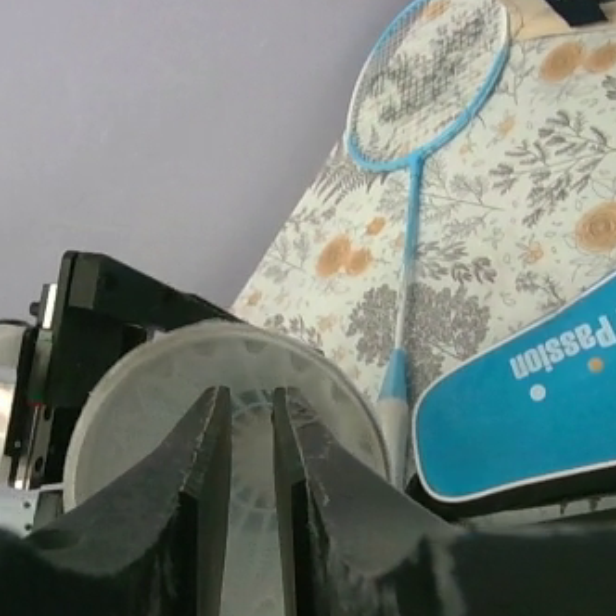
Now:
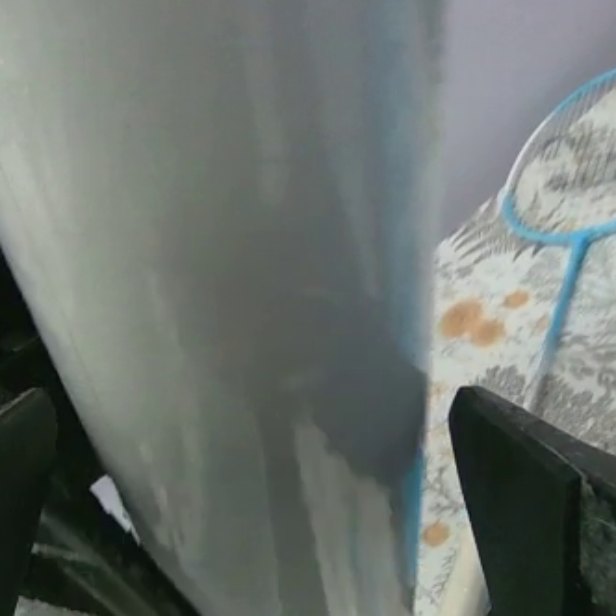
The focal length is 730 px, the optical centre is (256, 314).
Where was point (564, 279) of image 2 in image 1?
[410, 197]
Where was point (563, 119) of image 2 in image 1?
[381, 56]
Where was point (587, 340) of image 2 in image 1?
[437, 245]
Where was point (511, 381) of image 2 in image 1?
[385, 297]
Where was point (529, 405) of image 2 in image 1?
[402, 313]
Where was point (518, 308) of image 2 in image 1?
[379, 233]
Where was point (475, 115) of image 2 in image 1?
[305, 71]
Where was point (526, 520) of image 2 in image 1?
on the gripper
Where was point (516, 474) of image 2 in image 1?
on the gripper
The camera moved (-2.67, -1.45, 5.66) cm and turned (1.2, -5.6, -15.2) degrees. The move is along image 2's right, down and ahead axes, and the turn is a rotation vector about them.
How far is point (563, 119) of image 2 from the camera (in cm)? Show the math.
Match in image 1: (381, 56)
Lens distortion: small
Corrected for the turn = (381, 56) rotated by (-1.2, 5.6, 15.2) degrees = (517, 118)
Disparity in x = 517 − 563 = -46 px
Pixels from centre = 517 − 256 = 261 px
Depth = (focal length × move right − pixels from centre × move ahead) / disparity = (730 × (-2.67) − 261 × 5.66) / (-46) = (-1949.1 − 1477.26) / (-46) = -3426.36 / (-46) = 74.5 cm
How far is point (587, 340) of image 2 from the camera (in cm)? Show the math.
Match in image 1: (437, 245)
Lens distortion: small
Corrected for the turn = (437, 245) rotated by (-1.2, 5.6, 15.2) degrees = (524, 319)
Disparity in x = 524 − 587 = -63 px
Pixels from centre = 524 − 256 = 268 px
Depth = (focal length × move right − pixels from centre × move ahead) / disparity = (730 × (-2.67) − 268 × 5.66) / (-63) = (-1949.1 − 1516.88) / (-63) = -3465.98 / (-63) = 55.0 cm
